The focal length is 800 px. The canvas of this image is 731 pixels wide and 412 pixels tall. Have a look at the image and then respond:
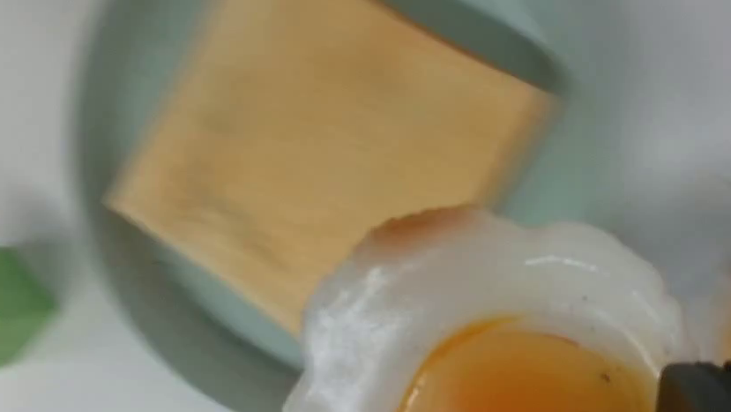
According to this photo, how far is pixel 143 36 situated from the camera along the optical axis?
0.312 metres

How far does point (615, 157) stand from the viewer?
25.8 cm

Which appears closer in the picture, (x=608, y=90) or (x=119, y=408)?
(x=608, y=90)

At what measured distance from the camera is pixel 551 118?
0.265 m

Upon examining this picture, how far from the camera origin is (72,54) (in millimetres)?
326

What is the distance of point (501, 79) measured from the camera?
255mm

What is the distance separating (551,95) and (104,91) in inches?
6.66

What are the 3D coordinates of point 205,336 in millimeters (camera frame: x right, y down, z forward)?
(-59, 48, 297)

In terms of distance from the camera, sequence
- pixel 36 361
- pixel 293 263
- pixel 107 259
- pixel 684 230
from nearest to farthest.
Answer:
pixel 684 230 < pixel 293 263 < pixel 107 259 < pixel 36 361

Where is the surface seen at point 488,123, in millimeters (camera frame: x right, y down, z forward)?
(39, -26, 256)

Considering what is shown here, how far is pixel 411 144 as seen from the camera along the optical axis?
26.0 cm

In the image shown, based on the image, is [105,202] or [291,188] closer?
[291,188]

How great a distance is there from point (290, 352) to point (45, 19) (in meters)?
0.168

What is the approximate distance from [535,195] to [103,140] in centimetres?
16.6

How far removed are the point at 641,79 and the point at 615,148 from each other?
23 mm

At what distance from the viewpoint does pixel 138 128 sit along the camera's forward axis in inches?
12.25

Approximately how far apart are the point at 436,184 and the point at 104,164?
135 millimetres

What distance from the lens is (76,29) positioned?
1.069ft

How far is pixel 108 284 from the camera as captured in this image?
300 mm

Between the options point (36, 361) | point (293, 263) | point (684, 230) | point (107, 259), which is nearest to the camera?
point (684, 230)

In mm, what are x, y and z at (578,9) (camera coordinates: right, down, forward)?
(70, -65, 262)

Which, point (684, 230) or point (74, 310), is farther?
point (74, 310)
